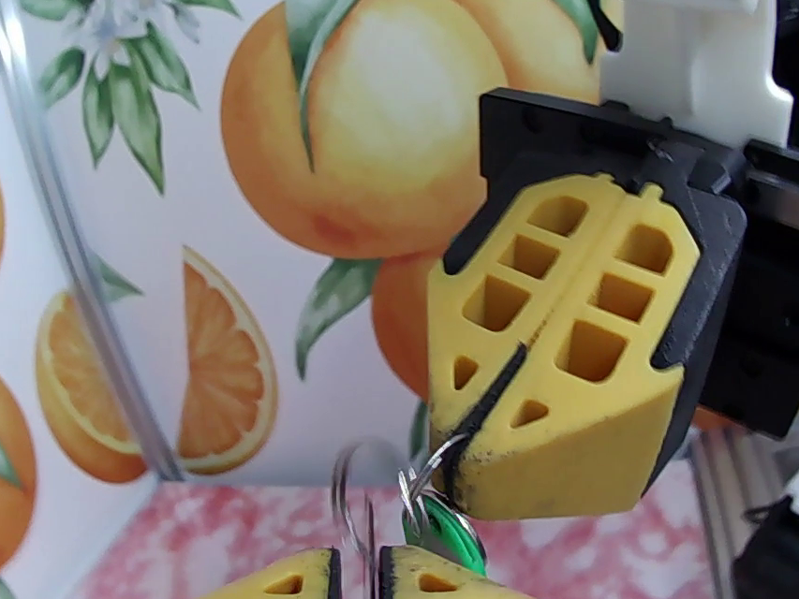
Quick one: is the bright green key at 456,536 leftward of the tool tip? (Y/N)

N.

